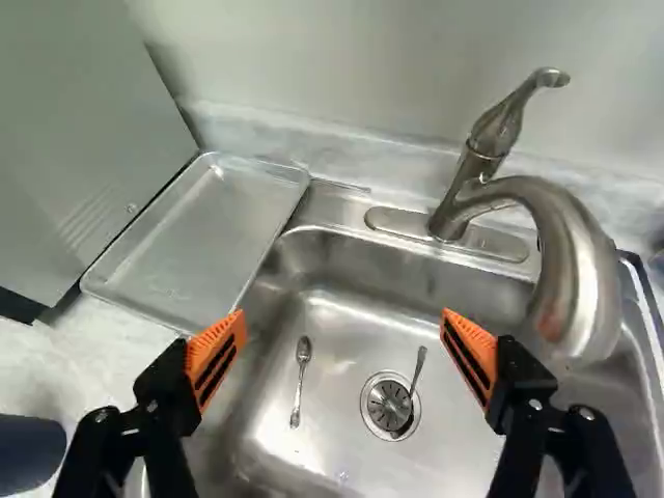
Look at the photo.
Wedging a spacer between the round drain and the curved faucet, should it be placed just right or left of the round drain in the image? -> Right
With a dark bar growing down from the image's top, would the round drain stay uncovered longer than the curved faucet? -> Yes
In a mirrored copy of this image, which would be further right, the curved faucet or the round drain? -> The round drain
If this photo were rotated 90 degrees clockwise, would the shallow metal tray at (185,261) end up nearer the bottom or top? -> Top
A snug case is made for the shallow metal tray at (185,261) and another for the round drain. Which case should the gripper reach for to store the round drain, the smaller box or the bigger box? -> The smaller box
Assuming the curved faucet and the round drain were identical in real size, which would cover more pixels, the round drain or the curved faucet? -> The curved faucet
